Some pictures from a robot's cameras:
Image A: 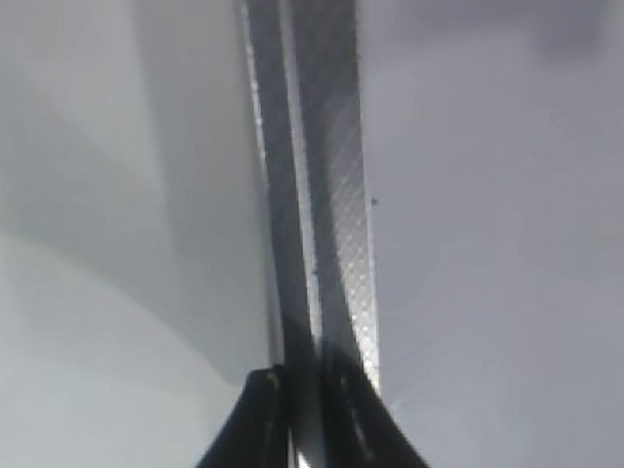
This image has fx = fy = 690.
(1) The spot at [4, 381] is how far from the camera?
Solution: About 13.6 cm from the camera.
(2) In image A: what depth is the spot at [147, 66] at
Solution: Close to 11.5 cm.
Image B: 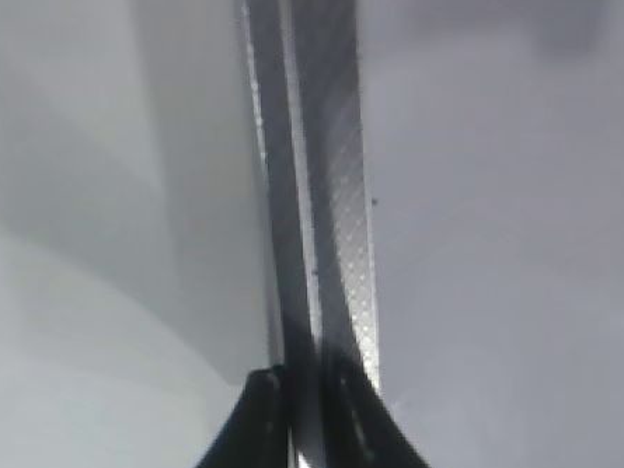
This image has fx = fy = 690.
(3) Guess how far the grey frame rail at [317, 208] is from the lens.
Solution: It's about 11.6 cm away.
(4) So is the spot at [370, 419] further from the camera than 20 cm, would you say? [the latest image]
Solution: No.
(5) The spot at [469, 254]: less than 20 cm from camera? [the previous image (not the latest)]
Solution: Yes.
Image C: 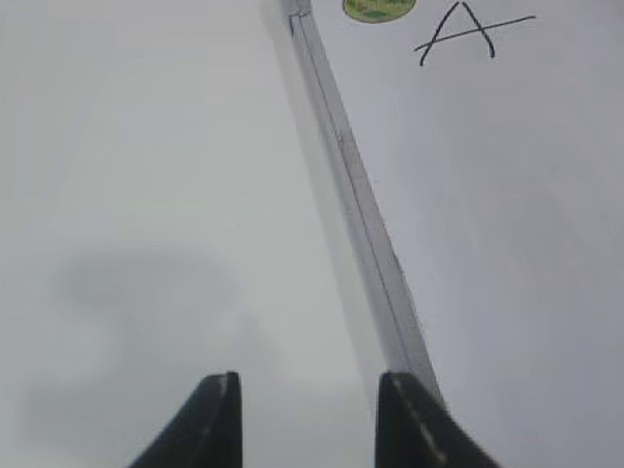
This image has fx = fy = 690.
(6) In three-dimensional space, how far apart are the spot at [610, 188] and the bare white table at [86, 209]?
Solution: It's about 33.6 cm.
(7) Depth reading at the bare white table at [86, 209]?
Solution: It's 46.1 cm away.
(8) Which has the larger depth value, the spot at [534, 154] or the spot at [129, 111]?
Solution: The spot at [129, 111], I'd say.
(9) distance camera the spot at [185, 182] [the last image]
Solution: 47.2 cm from the camera.
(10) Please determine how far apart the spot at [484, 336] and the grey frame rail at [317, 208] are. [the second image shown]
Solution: It's about 4.2 cm.
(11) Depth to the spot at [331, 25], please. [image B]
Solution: 11.1 cm from the camera.
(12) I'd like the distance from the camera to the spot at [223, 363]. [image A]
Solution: About 13.6 cm from the camera.
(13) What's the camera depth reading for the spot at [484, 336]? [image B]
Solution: Looks like 13.0 cm.
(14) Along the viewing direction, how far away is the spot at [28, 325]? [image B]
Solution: That's 13.1 cm.
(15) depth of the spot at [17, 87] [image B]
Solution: Estimated at 11.6 cm.
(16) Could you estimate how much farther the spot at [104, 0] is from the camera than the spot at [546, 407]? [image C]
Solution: The gap is 28.5 cm.
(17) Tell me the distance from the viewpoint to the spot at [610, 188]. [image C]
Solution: Roughly 42.6 cm.
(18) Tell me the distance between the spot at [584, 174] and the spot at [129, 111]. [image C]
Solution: ~32.5 cm
